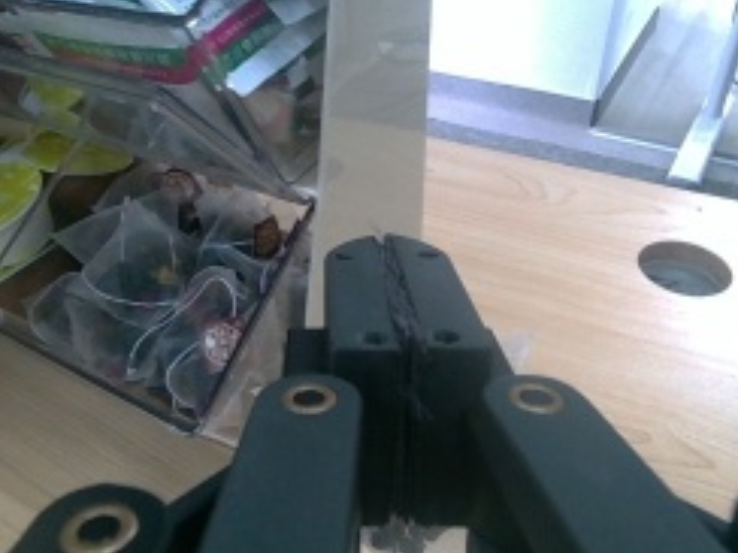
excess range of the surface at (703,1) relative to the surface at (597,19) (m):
0.80
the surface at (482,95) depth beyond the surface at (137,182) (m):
1.59
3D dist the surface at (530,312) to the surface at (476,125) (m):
1.63
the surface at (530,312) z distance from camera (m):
0.37
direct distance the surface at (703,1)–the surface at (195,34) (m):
2.78
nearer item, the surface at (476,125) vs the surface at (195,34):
surface at (195,34)
